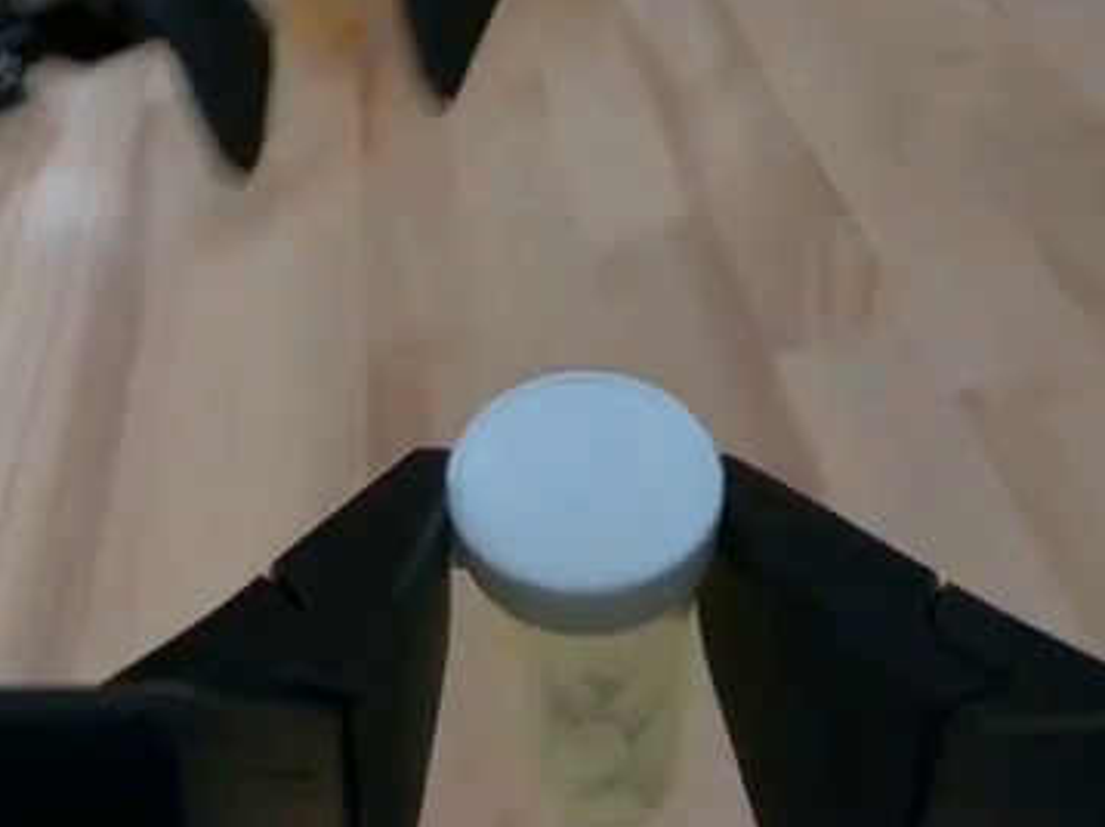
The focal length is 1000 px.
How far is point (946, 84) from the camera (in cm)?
38.9
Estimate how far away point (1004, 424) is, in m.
0.288
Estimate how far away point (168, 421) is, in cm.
40.3
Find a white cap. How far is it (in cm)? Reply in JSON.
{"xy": [584, 461], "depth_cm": 9.6}
